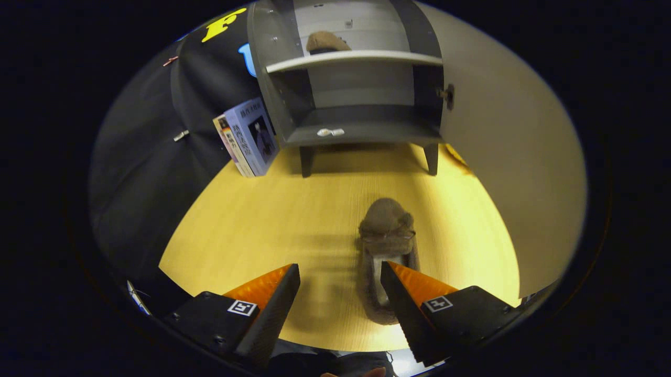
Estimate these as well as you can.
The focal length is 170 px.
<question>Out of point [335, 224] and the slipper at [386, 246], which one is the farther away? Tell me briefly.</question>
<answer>The farther one is point [335, 224].</answer>
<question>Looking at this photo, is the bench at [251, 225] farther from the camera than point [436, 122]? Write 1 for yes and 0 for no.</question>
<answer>1</answer>
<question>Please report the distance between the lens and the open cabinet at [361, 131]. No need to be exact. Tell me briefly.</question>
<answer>343 millimetres or so.</answer>
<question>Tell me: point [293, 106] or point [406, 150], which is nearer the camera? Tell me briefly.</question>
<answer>I'd say point [293, 106].</answer>
